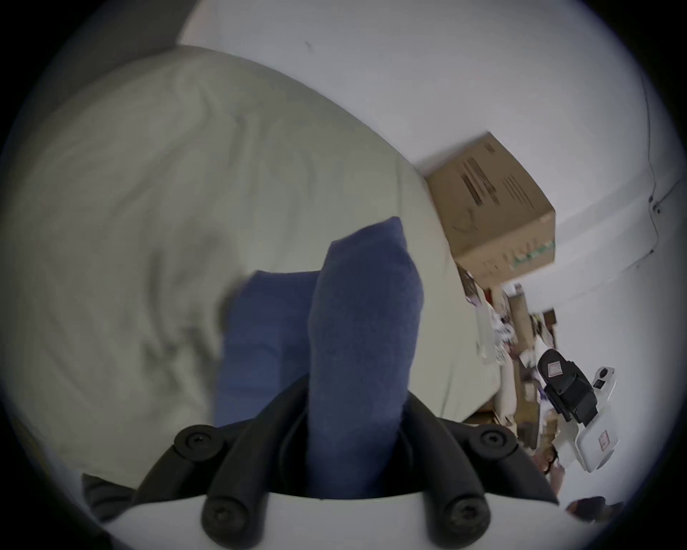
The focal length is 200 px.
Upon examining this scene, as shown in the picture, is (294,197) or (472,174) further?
(472,174)

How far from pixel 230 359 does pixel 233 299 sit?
0.065 meters

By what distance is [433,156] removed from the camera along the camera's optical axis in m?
0.947

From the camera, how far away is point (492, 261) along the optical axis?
2.552 feet

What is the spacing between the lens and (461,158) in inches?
34.47

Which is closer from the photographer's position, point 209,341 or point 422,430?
point 422,430

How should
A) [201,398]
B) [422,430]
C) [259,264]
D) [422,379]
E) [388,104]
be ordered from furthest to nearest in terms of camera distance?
1. [388,104]
2. [422,379]
3. [259,264]
4. [201,398]
5. [422,430]

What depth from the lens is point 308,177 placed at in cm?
35.9

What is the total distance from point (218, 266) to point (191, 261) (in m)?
0.032

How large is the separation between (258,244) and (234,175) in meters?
0.122

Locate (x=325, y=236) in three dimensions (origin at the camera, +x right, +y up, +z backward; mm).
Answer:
(-31, 65, -327)

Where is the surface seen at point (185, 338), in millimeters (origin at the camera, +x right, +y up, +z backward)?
(-155, -61, -154)

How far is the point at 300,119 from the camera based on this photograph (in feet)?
1.440

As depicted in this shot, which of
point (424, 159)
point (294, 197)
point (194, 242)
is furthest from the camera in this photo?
point (424, 159)

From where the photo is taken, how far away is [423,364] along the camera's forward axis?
0.384 metres

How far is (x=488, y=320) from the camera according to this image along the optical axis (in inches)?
28.56

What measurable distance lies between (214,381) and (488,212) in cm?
99.6

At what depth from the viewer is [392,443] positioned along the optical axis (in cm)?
5.6

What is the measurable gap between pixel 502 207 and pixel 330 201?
2.476 feet

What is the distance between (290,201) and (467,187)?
90.8cm

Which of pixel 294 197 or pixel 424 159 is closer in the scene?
pixel 294 197

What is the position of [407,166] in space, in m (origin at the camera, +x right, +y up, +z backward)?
(0.317, 0.550, -0.897)

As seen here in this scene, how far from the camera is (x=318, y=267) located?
0.294 m
